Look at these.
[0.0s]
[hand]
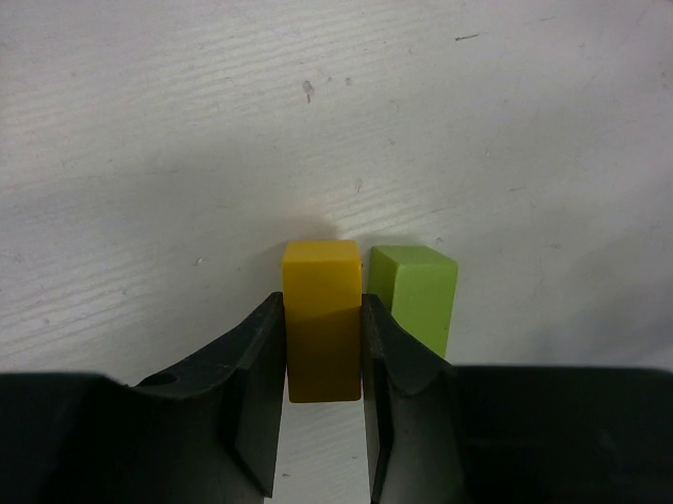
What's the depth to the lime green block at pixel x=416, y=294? That's 144 millimeters.
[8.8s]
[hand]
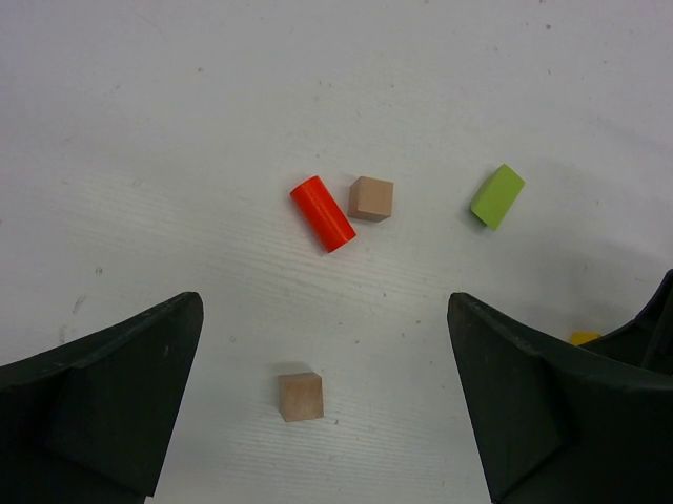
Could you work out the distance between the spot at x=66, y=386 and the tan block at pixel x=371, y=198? Roughly 227 millimeters in a straight line.
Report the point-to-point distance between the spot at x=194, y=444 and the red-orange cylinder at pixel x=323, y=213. They're about 167 millimeters apart.
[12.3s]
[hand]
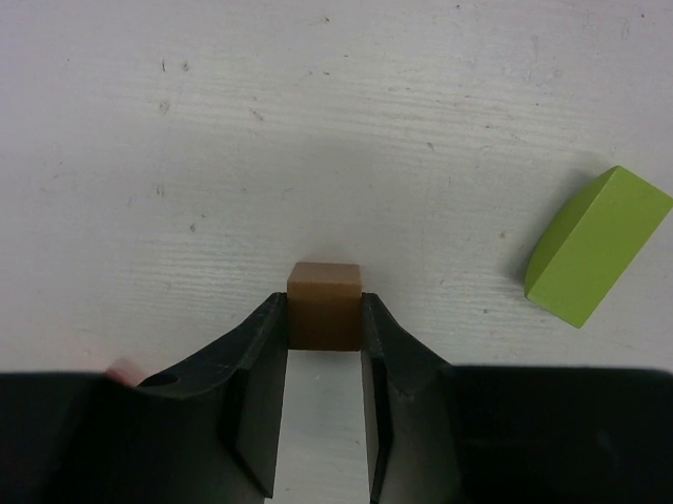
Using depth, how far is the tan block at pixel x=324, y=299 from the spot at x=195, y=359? That's roughly 57 millimeters.
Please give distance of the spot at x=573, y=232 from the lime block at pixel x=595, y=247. Around 9 millimeters, point to point.
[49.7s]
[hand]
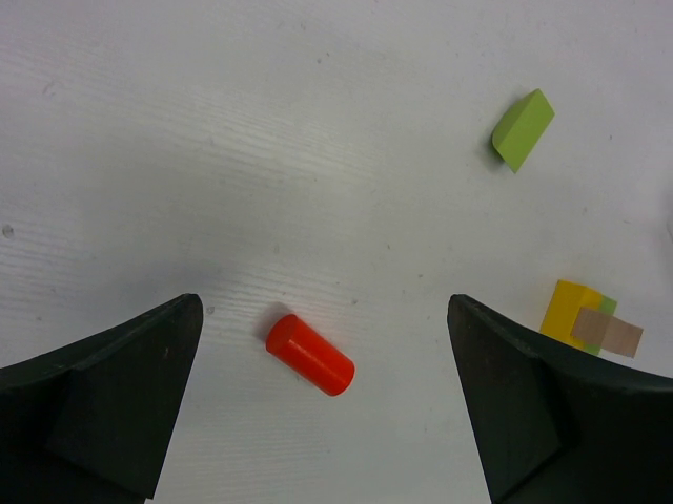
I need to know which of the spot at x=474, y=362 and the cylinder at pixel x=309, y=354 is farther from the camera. The cylinder at pixel x=309, y=354 is deeper.
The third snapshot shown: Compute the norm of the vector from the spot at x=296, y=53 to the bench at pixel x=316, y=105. About 19 millimeters apart.
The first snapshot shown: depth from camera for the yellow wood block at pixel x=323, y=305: It's roughly 130 millimeters from the lens.
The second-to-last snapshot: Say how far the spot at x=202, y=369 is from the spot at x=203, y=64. Just about 113 millimeters.
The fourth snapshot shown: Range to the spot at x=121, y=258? Its depth is about 189 millimeters.
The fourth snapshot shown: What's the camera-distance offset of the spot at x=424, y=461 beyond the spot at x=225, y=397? The spot at x=424, y=461 is farther by 78 millimeters.
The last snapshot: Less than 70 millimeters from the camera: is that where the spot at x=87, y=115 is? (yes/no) No
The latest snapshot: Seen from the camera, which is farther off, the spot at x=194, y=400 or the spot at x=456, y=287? Probably the spot at x=456, y=287.
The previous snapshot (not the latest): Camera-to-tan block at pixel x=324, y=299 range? Maybe 138 millimeters.
